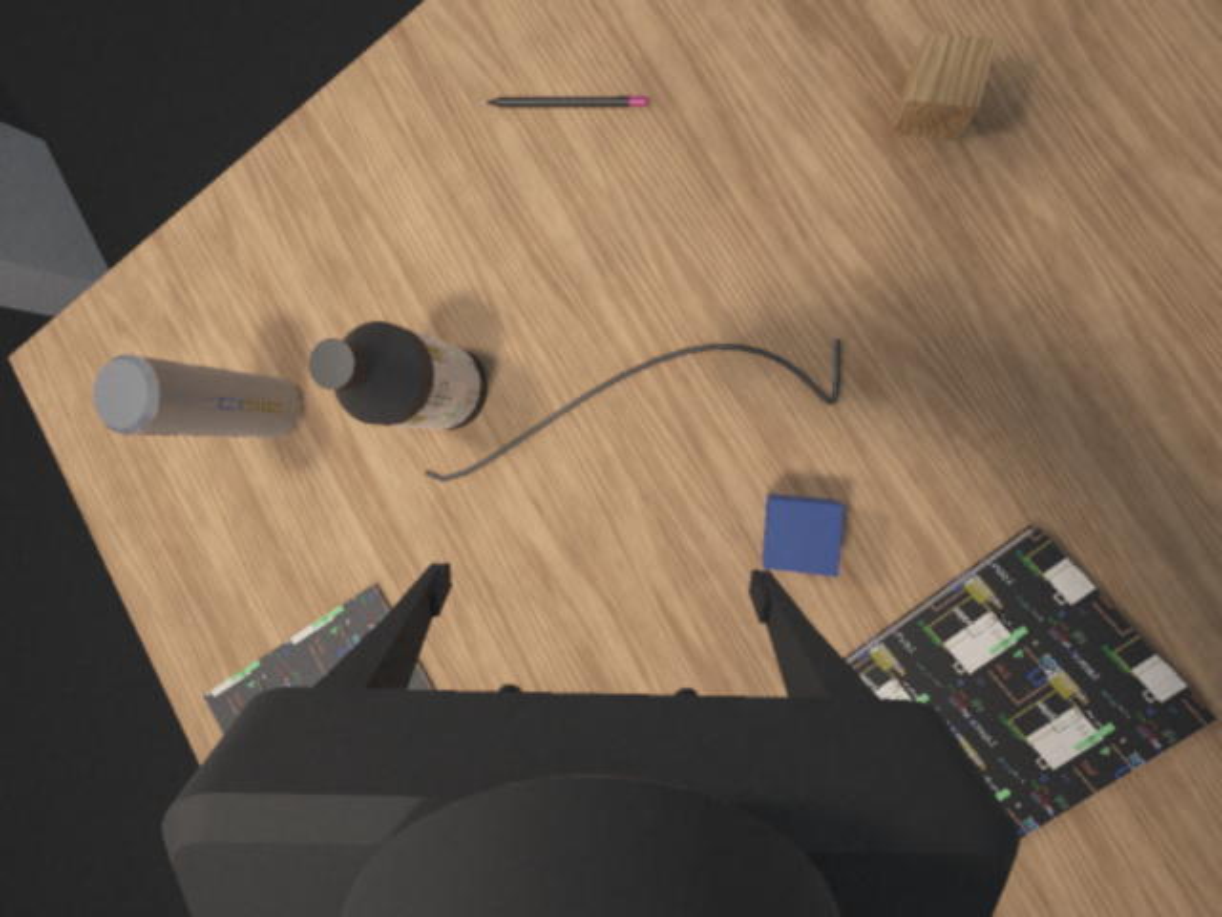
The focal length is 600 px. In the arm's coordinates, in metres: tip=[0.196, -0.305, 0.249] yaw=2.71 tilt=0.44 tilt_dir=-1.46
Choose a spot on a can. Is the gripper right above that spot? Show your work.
Can: pixel (191, 400)
Spot straight below the gripper: (686, 502)
Gap right in the picture ~ -0.330 m
Gap up in the picture ~ 0.064 m
Picture right, in the arm's axes = (cos(yaw), sin(yaw)) = (cos(2.71), sin(2.71)) = (-0.908, 0.418)
Picture up, in the arm's axes = (-sin(yaw), cos(yaw)) = (-0.418, -0.908)
Move = gap right * picture right + gap up * picture up = -0.330 * (-0.908, 0.418) + 0.064 * (-0.418, -0.908) = (0.273, -0.196) m
Target = tip + move = (0.196, -0.305) + (0.273, -0.196) = (0.469, -0.501) m
Distance to move = sqrt(0.273**2 + (-0.196)**2) = 0.336 m
Lined up (within 0.02 m)? 0.336 >= 0.02, so no
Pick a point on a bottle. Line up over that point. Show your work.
Bottle: pixel (401, 377)
Spot straight below the gripper: (686, 502)
Gap right in the picture ~ -0.168 m
Gap up in the picture ~ 0.080 m
Picture right, in the arm's axes = (cos(yaw), sin(yaw)) = (cos(2.71), sin(2.71)) = (-0.908, 0.418)
Picture up, in the arm's axes = (-sin(yaw), cos(yaw)) = (-0.418, -0.908)
Move = gap right * picture right + gap up * picture up = -0.168 * (-0.908, 0.418) + 0.080 * (-0.418, -0.908) = (0.119, -0.143) m
Target = tip + move = (0.196, -0.305) + (0.119, -0.143) = (0.315, -0.448) m
Distance to move = sqrt(0.119**2 + (-0.143)**2) = 0.186 m
Lined up to begin with (within 0.02 m)? 0.186 >= 0.02, so no
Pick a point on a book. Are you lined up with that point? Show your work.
Book: pixel (1033, 679)
Spot straight below the gripper: (686, 502)
Gap right in the picture ~ 0.225 m
Gap up in the picture ~ -0.100 m
Picture right, in the arm's axes = (cos(yaw), sin(yaw)) = (cos(2.71), sin(2.71)) = (-0.908, 0.418)
Picture up, in the arm's axes = (-sin(yaw), cos(yaw)) = (-0.418, -0.908)
Move = gap right * picture right + gap up * picture up = 0.225 * (-0.908, 0.418) + (-0.100) * (-0.418, -0.908) = (-0.163, 0.185) m
Target = tip + move = (0.196, -0.305) + (-0.163, 0.185) = (0.033, -0.120) m
Distance to move = sqrt((-0.163)**2 + 0.185**2) = 0.247 m
Lined up (within 0.02 m)? 0.247 >= 0.02, so no
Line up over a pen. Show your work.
Pen: pixel (571, 102)
Spot straight below the gripper: (686, 502)
Gap right in the picture ~ -0.094 m
Gap up in the picture ~ 0.298 m
Picture right, in the arm's axes = (cos(yaw), sin(yaw)) = (cos(2.71), sin(2.71)) = (-0.908, 0.418)
Picture up, in the arm's axes = (-sin(yaw), cos(yaw)) = (-0.418, -0.908)
Move = gap right * picture right + gap up * picture up = -0.094 * (-0.908, 0.418) + 0.298 * (-0.418, -0.908) = (-0.039, -0.310) m
Target = tip + move = (0.196, -0.305) + (-0.039, -0.310) = (0.157, -0.615) m
Distance to move = sqrt((-0.039)**2 + (-0.310)**2) = 0.312 m
Lined up to begin with (within 0.02 m)? 0.312 >= 0.02, so no
